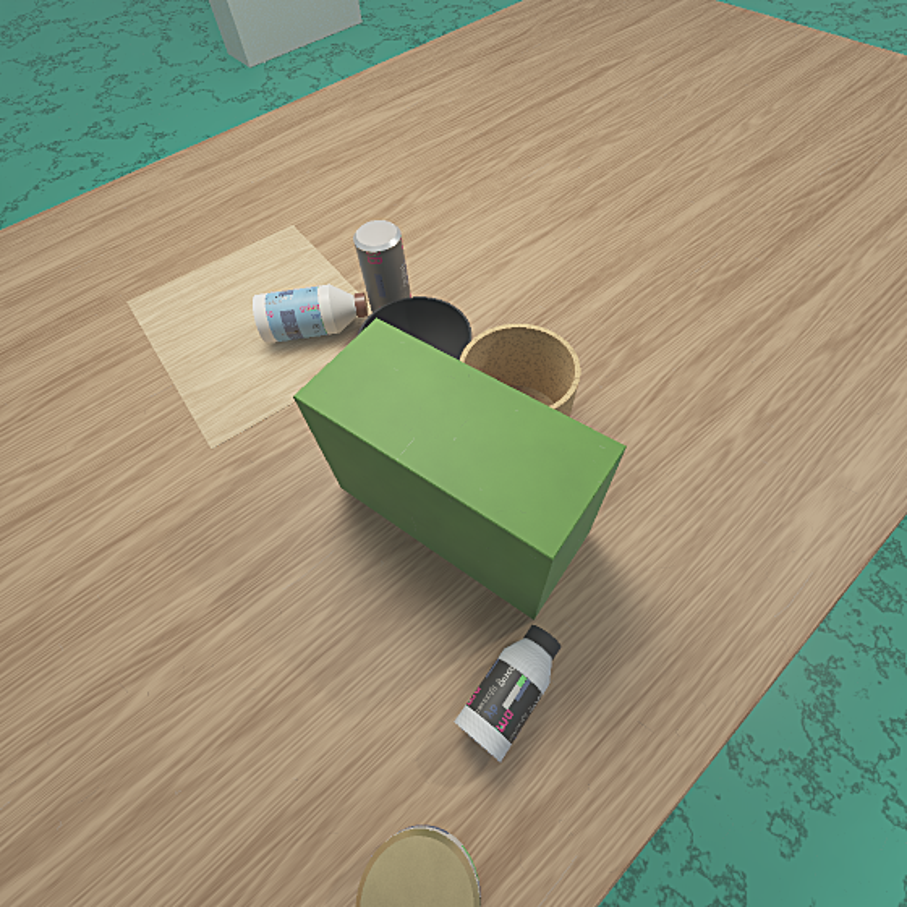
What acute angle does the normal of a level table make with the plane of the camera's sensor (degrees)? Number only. 58
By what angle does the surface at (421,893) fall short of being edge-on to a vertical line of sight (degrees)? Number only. 90
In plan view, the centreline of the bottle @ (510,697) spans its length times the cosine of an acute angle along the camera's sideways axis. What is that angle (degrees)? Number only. 52
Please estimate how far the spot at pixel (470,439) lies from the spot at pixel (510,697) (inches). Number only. 8.0
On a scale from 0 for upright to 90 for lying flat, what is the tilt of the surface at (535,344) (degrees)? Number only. 1
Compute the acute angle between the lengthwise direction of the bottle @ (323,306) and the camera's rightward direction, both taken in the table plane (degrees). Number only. 8
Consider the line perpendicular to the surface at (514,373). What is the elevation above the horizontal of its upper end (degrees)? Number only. 1
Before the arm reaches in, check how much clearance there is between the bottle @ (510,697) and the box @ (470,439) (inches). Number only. 0.4
